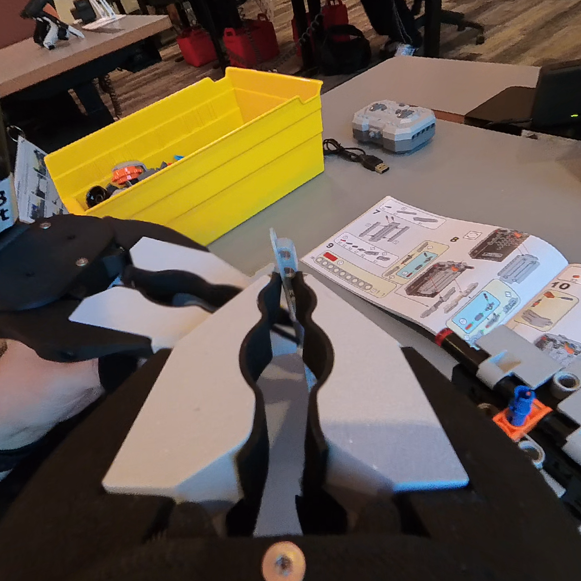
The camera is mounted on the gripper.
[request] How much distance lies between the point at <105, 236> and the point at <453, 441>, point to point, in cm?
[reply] About 19.3 centimeters.
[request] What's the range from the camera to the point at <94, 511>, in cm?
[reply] About 5.9 centimeters from the camera.
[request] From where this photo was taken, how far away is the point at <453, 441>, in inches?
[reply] Maybe 2.8 inches.
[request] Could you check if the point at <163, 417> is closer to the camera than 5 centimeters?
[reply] No.
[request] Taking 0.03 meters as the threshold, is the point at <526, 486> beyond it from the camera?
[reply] Yes.
